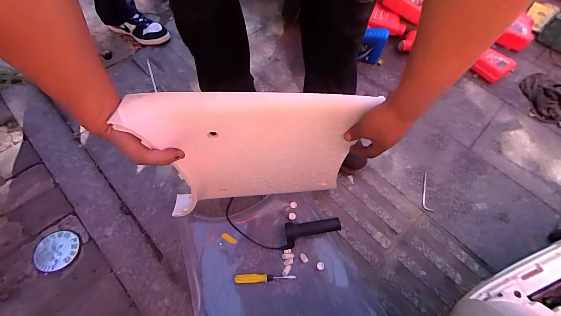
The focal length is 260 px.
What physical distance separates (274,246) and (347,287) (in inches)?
7.94

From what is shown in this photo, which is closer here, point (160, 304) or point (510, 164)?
point (160, 304)

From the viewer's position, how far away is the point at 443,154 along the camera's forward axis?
859 millimetres

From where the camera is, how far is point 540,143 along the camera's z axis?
89.0 centimetres

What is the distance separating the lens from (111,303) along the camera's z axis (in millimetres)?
619

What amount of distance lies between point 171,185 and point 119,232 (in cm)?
17.5

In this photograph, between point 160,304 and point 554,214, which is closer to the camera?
point 160,304

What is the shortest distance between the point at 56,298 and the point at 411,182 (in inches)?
38.82

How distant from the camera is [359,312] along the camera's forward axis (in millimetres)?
590

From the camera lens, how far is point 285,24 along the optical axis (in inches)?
43.53

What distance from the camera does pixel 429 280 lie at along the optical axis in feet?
2.216

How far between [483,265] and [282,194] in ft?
1.887

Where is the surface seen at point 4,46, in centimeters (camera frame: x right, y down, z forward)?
(-27.1, -11.0, 25.5)

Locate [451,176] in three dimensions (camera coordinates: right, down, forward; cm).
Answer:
(53.9, 5.9, 81.9)

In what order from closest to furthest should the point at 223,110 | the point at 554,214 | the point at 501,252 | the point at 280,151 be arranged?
the point at 223,110, the point at 280,151, the point at 501,252, the point at 554,214

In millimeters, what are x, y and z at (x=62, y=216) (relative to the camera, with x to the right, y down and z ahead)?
(-590, 159, 702)

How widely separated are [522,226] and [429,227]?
286 mm

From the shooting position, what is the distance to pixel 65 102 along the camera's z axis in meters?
0.327

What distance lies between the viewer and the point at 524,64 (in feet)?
3.586

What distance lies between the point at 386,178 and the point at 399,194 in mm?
62

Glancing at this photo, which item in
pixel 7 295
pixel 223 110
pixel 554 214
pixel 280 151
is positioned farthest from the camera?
pixel 554 214

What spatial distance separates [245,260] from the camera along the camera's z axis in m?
0.674
